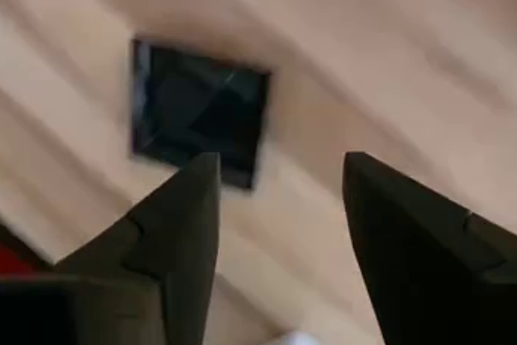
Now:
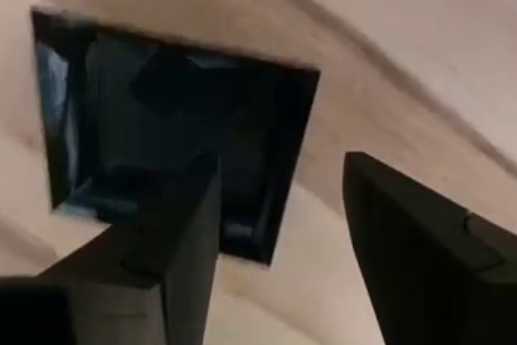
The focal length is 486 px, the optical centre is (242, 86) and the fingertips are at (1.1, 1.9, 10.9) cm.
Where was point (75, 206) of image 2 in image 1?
[142, 158]
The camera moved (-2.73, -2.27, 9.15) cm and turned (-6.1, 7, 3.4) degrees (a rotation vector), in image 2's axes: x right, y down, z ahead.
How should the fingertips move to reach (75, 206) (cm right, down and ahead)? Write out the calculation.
Match in image 1: (142, 158)
Lens distortion: small
With the camera's turn undone = (142, 158) rotated by (6.1, -7, -3.4) degrees = (83, 115)
Parallax in y = 115 - 206 = -91 px
Pixels from centre = 115 - 86 = 29 px
Depth = (focal length * move down - pixels from centre * move ahead) / parallax = (486 * (-2.27) - 29 * 9.15) / (-91) = (-1103.22 - 265.35) / (-91) = -1368.57 / (-91) = 15.0 cm
Right of the camera = (x - centre x) * depth / focal length = (75 - 242) * 15.0 / 486 = -5.2 cm
Down from the camera = (y - centre y) * depth / focal length = (206 - 86) * 15.0 / 486 = 3.7 cm
From the fingertips = (right, down, depth) - fingertips = (-5.2, 3.7, 15.0) - (1.1, 1.9, 10.9) = (-6.3, 1.8, 4.1) cm
Would closing now pinch that exact spot? no
